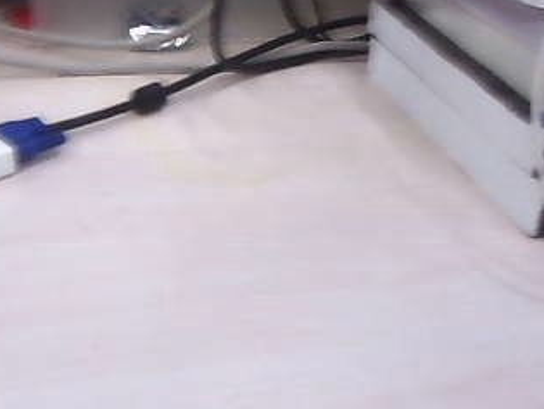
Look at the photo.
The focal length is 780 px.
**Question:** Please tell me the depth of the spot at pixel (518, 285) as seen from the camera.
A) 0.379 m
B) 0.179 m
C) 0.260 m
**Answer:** A

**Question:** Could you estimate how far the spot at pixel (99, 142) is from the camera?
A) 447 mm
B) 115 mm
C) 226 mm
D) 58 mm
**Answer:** A

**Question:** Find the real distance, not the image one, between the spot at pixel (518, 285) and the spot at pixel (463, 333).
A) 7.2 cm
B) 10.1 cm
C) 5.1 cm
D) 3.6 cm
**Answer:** C

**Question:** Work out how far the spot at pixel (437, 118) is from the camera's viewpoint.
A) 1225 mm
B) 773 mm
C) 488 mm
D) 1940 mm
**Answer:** C

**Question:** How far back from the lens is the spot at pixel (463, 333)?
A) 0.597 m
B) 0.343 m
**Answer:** B

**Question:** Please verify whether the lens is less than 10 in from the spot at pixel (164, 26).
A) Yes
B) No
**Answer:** B

